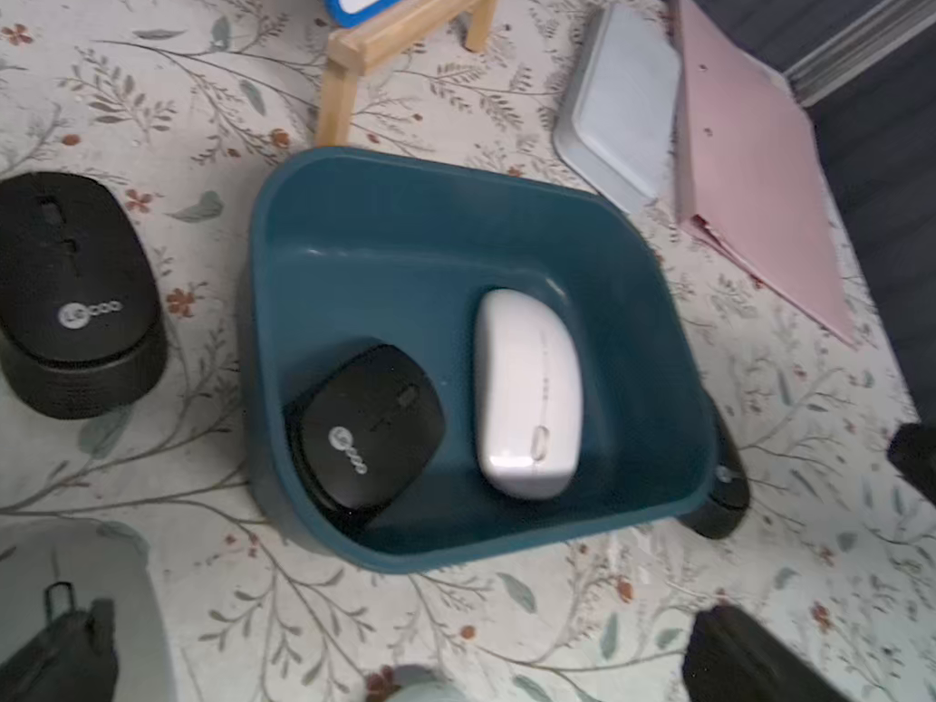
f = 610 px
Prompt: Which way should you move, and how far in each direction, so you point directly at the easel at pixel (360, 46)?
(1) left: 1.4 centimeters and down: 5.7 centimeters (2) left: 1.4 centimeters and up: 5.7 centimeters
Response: (2)

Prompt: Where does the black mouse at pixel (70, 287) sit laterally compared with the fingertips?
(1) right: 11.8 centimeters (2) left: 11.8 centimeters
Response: (2)

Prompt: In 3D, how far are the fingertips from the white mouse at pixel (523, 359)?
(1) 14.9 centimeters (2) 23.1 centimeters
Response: (2)

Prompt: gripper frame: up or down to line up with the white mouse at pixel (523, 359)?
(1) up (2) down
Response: (2)

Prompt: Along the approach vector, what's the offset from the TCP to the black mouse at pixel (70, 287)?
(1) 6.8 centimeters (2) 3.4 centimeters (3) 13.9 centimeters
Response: (3)

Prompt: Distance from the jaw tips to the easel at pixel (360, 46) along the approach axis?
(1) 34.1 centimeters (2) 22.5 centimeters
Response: (2)

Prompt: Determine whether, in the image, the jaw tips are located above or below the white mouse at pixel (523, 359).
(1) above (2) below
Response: (2)

